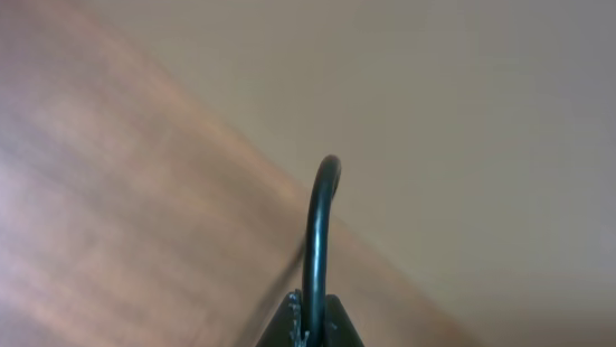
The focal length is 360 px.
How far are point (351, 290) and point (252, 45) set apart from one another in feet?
1.45

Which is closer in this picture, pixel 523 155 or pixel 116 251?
pixel 116 251

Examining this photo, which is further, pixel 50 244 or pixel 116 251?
pixel 116 251

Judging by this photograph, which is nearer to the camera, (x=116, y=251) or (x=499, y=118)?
(x=116, y=251)

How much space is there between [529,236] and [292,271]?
41.6cm

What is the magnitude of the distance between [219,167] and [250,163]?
6.4 cm

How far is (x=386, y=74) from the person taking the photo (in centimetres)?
50.4

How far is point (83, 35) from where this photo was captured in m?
0.53

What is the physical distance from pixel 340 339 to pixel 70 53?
581 mm

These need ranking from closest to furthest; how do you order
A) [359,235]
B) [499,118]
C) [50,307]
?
[50,307]
[499,118]
[359,235]

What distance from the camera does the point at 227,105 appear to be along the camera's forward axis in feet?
2.00

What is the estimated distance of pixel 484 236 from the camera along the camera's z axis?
2.119 feet

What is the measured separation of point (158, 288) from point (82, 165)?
0.578 ft

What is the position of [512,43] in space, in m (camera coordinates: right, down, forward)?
(0.248, -0.158, 0.436)

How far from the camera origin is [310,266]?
96mm

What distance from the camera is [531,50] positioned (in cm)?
43.6

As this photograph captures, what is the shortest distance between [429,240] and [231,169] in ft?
1.29

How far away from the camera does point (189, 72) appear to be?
0.59 m

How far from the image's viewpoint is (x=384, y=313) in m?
0.68

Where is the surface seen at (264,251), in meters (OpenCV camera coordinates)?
(-0.068, 0.121, 0.564)

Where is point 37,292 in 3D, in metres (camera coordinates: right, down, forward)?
(-0.270, 0.119, 0.359)

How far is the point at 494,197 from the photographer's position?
1.920 ft

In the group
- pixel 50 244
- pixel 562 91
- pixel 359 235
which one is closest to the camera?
pixel 50 244
